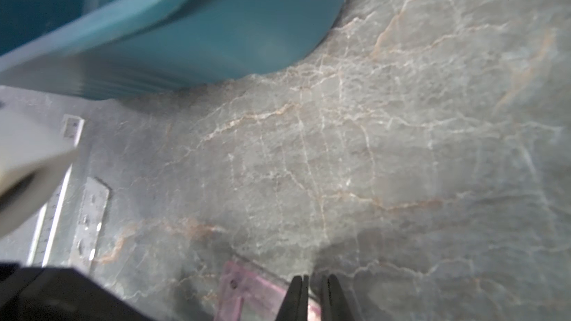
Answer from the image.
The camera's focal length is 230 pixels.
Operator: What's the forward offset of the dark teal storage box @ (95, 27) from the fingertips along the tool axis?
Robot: 1.1 cm.
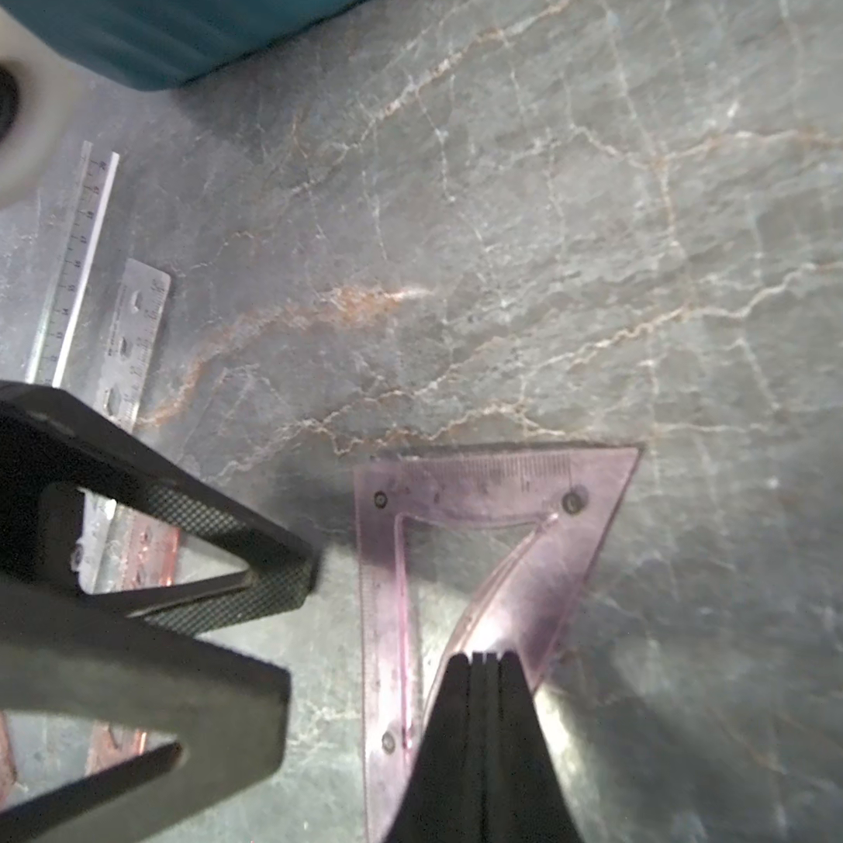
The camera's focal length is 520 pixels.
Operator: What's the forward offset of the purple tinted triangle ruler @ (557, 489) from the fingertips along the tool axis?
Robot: 2.5 cm.
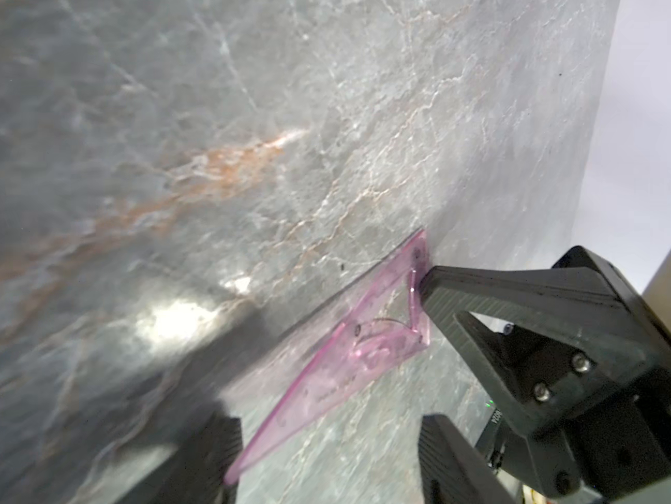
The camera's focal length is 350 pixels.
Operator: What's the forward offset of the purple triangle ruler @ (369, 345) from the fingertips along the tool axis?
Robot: 4.6 cm.
